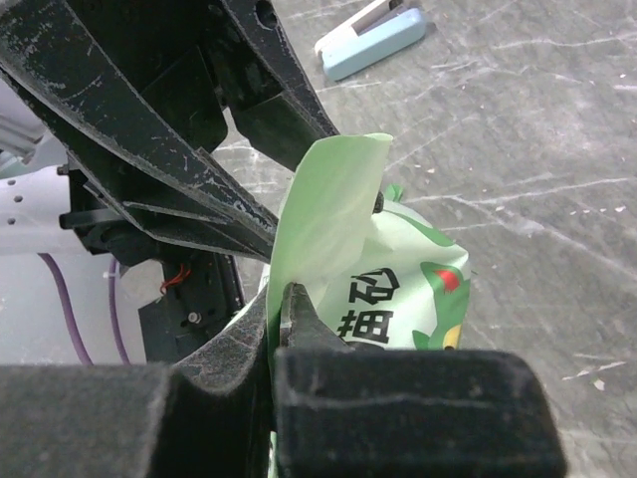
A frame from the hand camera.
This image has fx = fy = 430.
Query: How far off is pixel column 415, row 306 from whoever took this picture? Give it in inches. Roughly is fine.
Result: 7 inches
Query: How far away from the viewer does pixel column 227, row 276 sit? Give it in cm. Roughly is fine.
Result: 44 centimeters
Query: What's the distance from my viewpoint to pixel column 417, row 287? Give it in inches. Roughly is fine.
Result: 7 inches
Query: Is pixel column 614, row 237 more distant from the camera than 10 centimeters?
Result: Yep
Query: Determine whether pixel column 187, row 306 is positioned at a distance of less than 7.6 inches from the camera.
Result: Nope
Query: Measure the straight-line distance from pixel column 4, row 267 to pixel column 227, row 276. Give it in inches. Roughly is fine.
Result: 15 inches
